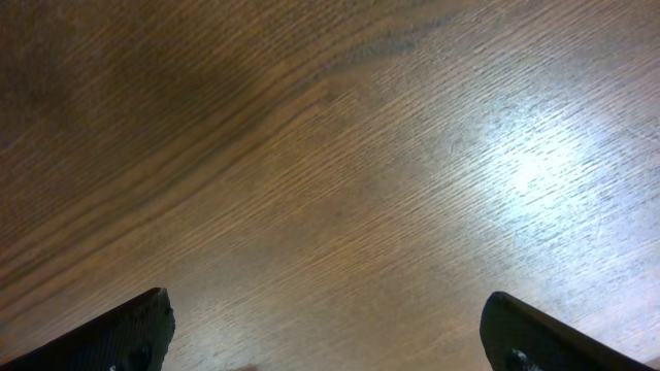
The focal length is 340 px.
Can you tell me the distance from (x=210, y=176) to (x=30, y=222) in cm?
10.4

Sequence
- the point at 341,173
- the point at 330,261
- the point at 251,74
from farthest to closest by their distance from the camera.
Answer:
1. the point at 330,261
2. the point at 341,173
3. the point at 251,74

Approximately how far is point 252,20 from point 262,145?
57 mm

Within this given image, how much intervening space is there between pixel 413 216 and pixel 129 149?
153 mm

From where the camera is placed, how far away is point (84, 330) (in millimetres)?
67

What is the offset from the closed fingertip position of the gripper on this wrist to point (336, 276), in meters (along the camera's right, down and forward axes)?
(0.006, 0.021, 0.107)

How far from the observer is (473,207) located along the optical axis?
188mm

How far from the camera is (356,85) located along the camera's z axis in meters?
0.16

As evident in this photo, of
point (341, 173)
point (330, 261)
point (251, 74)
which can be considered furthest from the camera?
point (330, 261)

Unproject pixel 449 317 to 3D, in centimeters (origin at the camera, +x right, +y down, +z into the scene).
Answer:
(8.0, 8.8, 21.9)

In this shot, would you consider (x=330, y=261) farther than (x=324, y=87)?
Yes

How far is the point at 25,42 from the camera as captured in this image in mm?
147

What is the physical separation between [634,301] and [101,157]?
33.6cm

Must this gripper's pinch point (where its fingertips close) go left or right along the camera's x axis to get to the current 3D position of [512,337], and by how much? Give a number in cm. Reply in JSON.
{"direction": "right", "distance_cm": 4.5}

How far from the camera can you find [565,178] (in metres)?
0.18

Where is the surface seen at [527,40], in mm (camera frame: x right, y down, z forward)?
(94, -67, 155)

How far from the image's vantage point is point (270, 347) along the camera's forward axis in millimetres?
222

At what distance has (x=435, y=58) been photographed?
0.513 feet

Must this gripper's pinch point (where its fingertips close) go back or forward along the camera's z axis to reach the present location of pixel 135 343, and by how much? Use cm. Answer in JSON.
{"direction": "back", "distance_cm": 1.7}

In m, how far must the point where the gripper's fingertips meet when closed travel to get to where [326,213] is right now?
0.09

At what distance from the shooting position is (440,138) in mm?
171

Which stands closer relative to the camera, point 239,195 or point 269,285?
point 239,195

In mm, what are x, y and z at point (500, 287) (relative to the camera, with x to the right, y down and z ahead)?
(110, 65, 211)

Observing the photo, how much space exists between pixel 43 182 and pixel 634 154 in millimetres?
314

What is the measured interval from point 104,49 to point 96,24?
1.1 centimetres

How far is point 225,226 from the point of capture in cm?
18.5

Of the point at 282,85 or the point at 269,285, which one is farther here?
the point at 269,285
